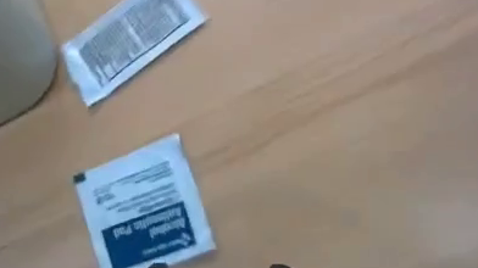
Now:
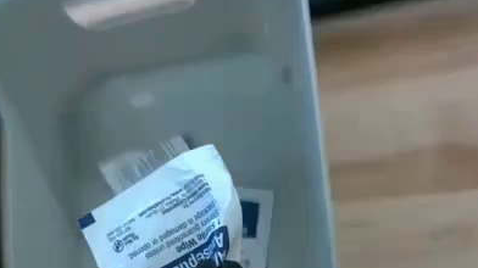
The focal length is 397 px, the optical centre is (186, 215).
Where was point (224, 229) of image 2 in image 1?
moved
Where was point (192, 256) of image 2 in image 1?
moved
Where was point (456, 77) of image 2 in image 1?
out of view
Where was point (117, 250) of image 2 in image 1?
moved
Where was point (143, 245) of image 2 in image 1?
moved
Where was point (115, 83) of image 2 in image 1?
out of view
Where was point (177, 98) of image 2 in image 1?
out of view
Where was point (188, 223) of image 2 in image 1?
moved
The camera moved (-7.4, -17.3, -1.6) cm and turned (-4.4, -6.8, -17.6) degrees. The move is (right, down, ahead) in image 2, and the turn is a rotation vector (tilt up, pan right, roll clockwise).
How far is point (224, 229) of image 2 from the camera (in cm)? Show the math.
Same point in image 1: it moved, so can't triangulate
Depth ≈ 11.9 cm
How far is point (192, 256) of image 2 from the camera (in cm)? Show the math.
Same point in image 1: it moved, so can't triangulate
Depth ≈ 12.0 cm
